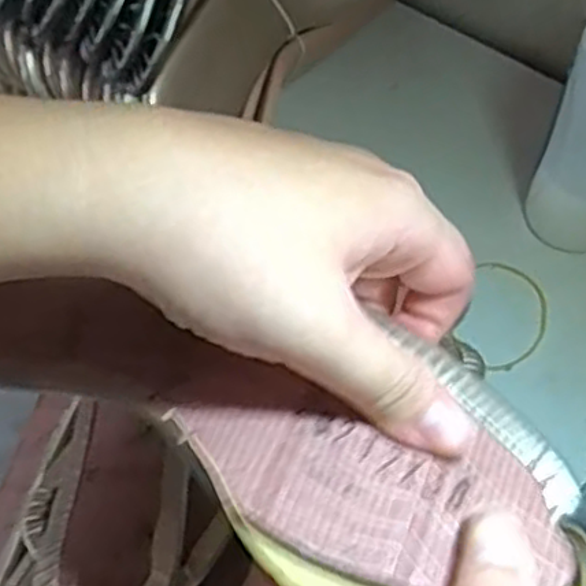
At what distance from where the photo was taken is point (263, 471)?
23.4 centimetres

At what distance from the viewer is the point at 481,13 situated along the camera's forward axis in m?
0.556

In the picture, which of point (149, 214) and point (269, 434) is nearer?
point (149, 214)

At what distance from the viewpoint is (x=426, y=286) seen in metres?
0.261

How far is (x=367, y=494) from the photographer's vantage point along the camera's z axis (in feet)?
0.759

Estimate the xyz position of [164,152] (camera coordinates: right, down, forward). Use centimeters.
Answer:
(-3.1, -3.4, 20.9)

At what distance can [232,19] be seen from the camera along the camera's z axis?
44.6 cm

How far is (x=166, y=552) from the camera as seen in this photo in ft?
0.992

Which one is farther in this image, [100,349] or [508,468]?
[100,349]

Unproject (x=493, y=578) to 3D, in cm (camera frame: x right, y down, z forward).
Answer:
(4.9, 7.0, 20.7)

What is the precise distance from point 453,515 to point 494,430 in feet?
0.103

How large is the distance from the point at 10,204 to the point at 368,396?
10.2 cm

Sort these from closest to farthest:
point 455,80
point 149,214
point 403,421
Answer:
point 149,214, point 403,421, point 455,80

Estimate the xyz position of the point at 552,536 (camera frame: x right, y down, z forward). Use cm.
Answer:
(7.0, 6.6, 22.9)

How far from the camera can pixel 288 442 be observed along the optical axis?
9.41 inches

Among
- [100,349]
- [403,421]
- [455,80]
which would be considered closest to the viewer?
[403,421]

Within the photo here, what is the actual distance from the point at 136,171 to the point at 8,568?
0.249 m

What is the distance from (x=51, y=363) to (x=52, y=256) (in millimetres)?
83

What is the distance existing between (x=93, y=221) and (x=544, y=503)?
0.465ft

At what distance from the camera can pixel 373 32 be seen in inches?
22.83

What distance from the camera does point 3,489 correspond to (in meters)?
0.430

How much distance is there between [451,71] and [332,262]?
0.382 meters

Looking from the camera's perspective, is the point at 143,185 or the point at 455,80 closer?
the point at 143,185
